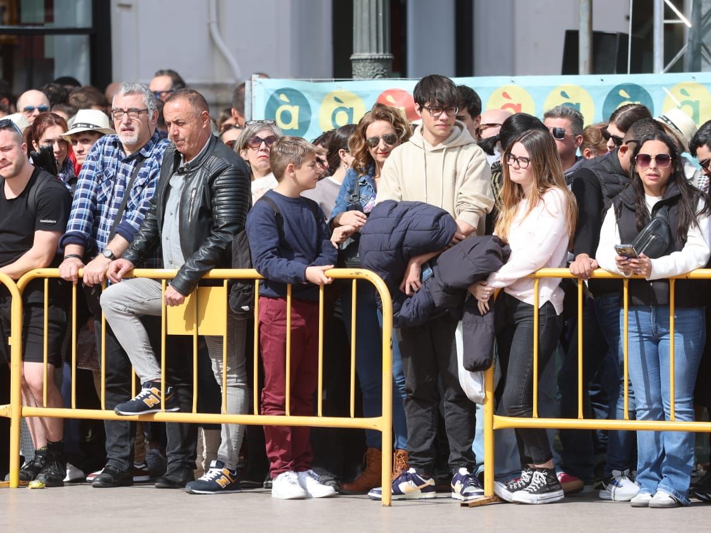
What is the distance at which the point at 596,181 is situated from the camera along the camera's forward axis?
602 inches

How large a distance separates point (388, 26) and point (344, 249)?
29.4 feet

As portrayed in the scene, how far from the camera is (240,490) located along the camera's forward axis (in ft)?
52.0

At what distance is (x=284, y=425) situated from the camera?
15179mm

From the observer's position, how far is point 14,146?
52.8 ft

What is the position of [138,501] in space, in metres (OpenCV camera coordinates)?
(-1.14, 1.24, 15.15)

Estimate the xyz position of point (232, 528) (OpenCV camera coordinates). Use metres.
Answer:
(-0.59, 1.26, 13.76)

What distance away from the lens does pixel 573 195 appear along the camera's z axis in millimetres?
14884

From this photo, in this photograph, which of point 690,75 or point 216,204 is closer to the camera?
point 216,204

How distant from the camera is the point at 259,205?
49.7ft

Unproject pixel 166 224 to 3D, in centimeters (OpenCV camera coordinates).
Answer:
(-103, -23, 1565)

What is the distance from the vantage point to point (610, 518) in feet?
46.6

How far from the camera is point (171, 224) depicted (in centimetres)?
1560

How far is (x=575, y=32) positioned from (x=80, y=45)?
311 inches

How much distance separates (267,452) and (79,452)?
1.86 metres

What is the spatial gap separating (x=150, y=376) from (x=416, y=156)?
190 cm

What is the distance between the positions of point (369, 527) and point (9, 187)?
3.66 m

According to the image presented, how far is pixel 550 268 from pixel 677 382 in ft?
2.86

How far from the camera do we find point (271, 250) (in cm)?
1493

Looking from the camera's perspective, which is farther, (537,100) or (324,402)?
(537,100)

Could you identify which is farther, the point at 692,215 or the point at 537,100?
the point at 537,100
